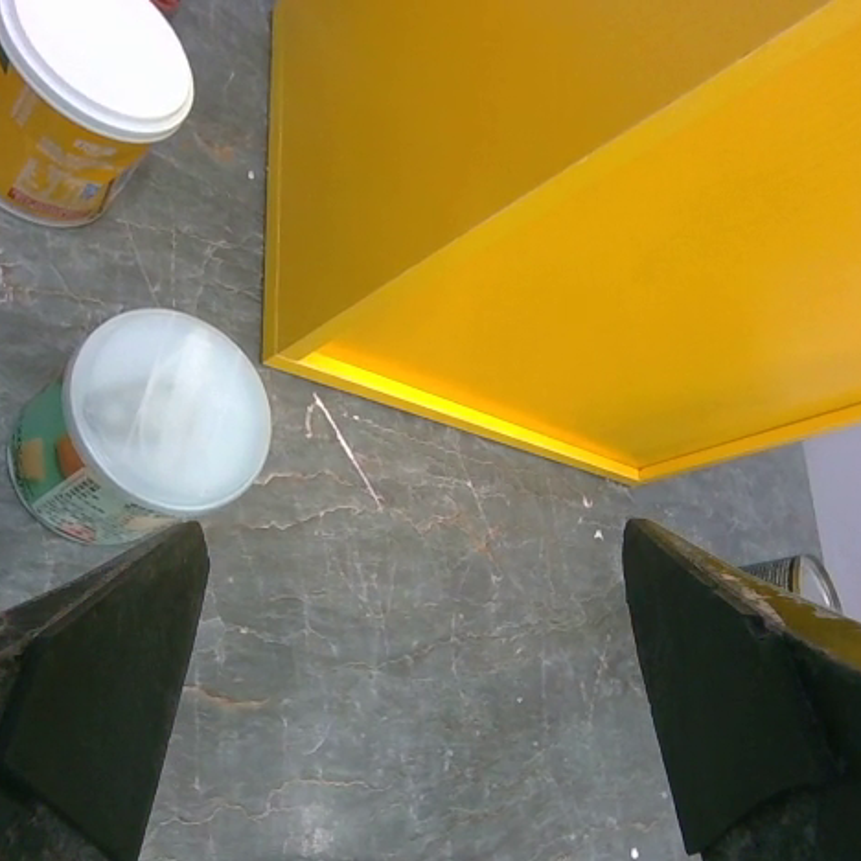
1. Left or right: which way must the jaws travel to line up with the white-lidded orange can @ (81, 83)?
Left.
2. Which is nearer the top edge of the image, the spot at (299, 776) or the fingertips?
The fingertips.
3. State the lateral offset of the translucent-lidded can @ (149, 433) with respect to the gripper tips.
Left: 0.08 m.
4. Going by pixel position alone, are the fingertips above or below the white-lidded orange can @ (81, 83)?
Below.
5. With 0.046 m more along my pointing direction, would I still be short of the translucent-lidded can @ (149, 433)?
Yes.
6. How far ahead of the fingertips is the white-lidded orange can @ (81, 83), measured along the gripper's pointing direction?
0.16 m.
